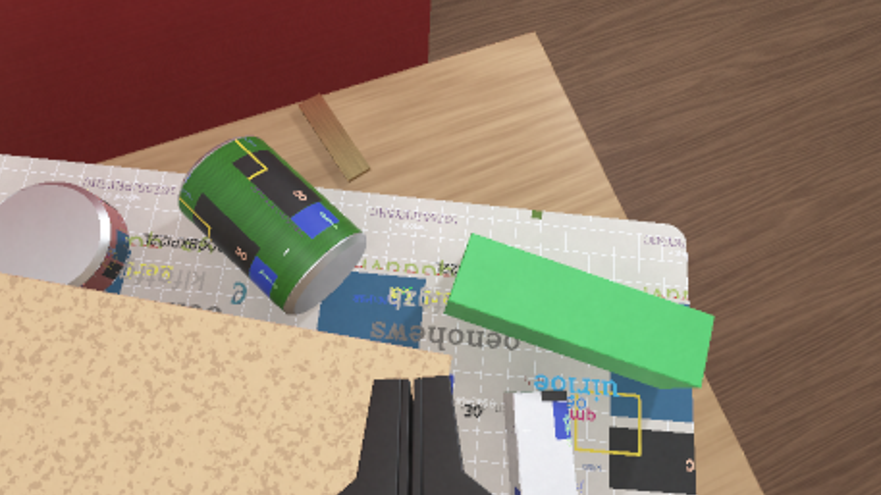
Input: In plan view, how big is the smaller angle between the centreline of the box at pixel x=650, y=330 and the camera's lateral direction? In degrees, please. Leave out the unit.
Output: 19
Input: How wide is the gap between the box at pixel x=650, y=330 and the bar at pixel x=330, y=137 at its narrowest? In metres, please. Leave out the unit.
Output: 0.100
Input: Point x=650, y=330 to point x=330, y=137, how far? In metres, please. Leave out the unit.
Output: 0.276
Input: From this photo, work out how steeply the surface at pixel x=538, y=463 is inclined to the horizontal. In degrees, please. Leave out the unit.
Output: 0
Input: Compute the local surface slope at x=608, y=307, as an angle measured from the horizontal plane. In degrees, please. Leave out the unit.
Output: 0
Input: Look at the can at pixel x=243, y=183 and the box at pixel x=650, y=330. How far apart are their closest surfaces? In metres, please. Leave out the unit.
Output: 0.066
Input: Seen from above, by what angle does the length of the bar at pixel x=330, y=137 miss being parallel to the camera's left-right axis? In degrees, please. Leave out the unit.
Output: 56
